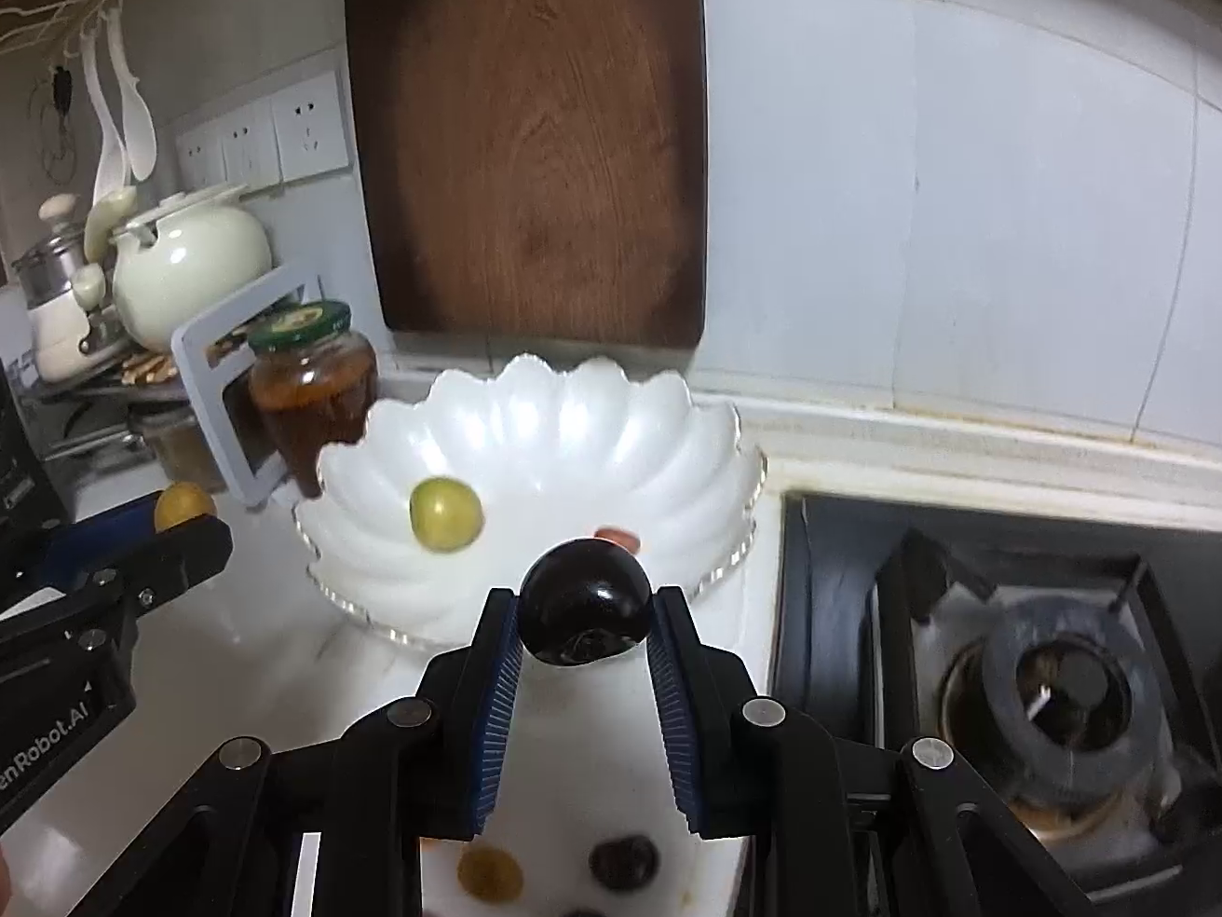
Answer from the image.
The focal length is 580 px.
- Using a heat-style depth colormap where near is light and far is dark, would the green fruit located at (443, 508) or the black gas stove located at (1043, 660) be the darker patch? Answer the green fruit located at (443, 508) or the black gas stove located at (1043, 660).
= the green fruit
- Which of the green fruit located at (443, 508) or the black gas stove located at (1043, 660) would a wiper moving upward from the image's bottom border reach sooner?
= the black gas stove
- If the gripper were lined up over the black gas stove located at (1043, 660) but meant to reach the green fruit located at (443, 508), which way should it shift in the image, right or left?
= left
- Which is horizontally closer to the right edge of the image, the green fruit located at (443, 508) or the black gas stove located at (1043, 660)?
= the black gas stove
- Trimming the picture strip by strip from its top, does the black gas stove located at (1043, 660) survive longer than the green fruit located at (443, 508)?
= yes
